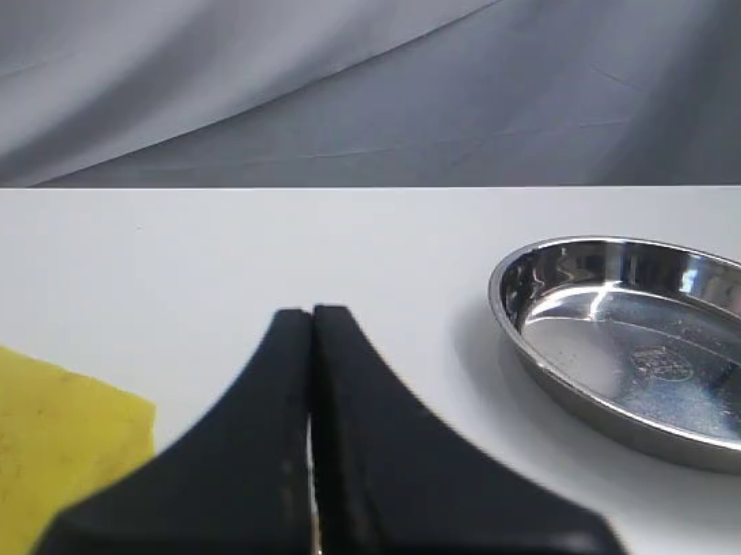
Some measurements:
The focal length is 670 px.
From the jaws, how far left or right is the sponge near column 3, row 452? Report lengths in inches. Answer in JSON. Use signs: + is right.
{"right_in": -5.0}
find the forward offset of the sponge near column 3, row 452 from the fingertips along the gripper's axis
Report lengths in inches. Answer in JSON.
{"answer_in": 5.0}
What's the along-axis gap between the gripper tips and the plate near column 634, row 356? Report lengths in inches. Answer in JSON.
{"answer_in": 10.7}
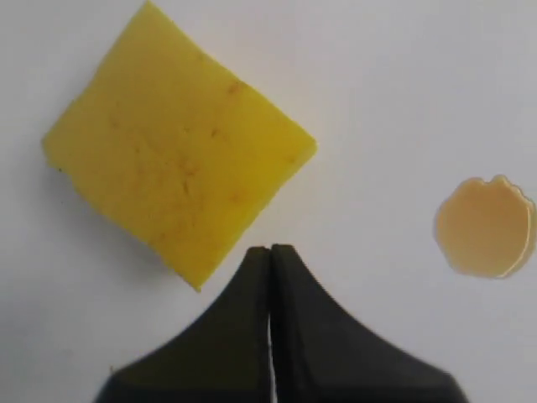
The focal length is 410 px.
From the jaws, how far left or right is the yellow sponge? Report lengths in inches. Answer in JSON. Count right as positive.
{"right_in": -1.9}
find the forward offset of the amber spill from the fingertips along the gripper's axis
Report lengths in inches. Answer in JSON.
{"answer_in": 4.4}
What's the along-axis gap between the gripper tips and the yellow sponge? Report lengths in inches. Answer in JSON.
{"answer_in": 3.9}
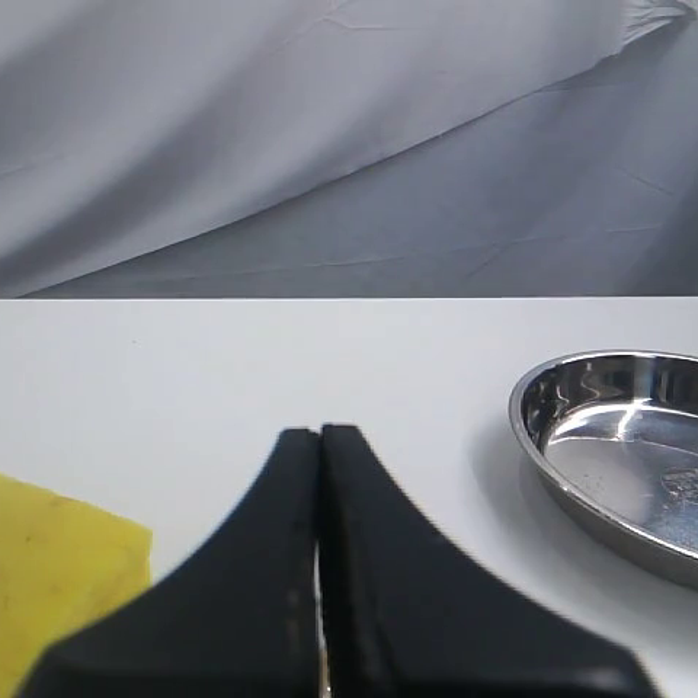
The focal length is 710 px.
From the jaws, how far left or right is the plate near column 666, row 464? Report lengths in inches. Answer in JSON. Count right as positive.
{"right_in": 8.6}
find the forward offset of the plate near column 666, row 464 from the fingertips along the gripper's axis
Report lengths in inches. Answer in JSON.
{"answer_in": 11.3}
